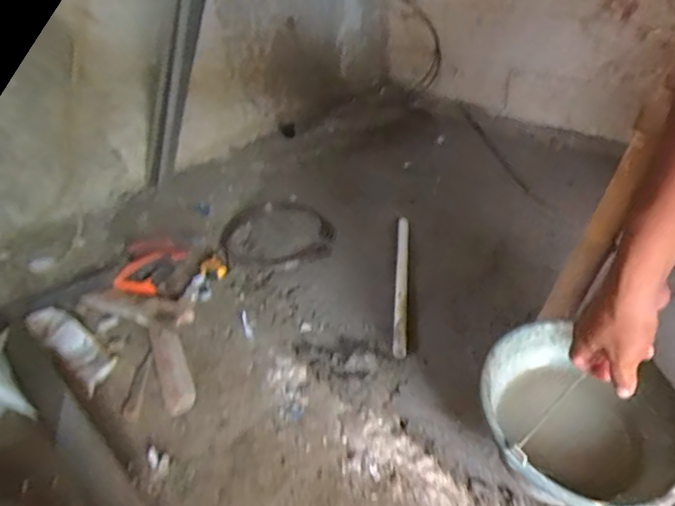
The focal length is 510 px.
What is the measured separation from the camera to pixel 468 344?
104.1cm

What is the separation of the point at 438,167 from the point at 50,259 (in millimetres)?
1108

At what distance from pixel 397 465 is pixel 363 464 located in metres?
0.056

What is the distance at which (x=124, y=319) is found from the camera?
1.115 m

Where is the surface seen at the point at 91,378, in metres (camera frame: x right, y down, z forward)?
(-0.484, 0.247, 1.007)

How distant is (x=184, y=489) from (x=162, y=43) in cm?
85.9

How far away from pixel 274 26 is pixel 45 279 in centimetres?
98.6

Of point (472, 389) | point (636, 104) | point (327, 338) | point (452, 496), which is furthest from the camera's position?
point (636, 104)

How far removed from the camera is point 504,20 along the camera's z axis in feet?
5.424

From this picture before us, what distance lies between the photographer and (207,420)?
3.064 feet

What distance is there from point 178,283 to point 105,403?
312 mm

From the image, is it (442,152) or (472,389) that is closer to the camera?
(472,389)

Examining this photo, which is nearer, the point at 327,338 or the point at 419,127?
the point at 327,338

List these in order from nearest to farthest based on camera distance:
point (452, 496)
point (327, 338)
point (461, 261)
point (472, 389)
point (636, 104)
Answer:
point (452, 496) < point (472, 389) < point (327, 338) < point (461, 261) < point (636, 104)

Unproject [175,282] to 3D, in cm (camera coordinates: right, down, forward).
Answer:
(-36.8, 6.8, 116.1)

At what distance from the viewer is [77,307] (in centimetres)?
118.3

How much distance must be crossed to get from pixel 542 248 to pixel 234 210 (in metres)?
0.841

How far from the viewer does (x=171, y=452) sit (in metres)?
0.874

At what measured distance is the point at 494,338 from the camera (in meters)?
1.052

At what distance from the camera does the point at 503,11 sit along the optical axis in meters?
1.619

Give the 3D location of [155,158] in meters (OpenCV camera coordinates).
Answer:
(-0.456, -0.237, 1.281)

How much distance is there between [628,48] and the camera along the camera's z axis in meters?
1.462

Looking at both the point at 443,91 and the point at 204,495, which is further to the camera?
the point at 443,91
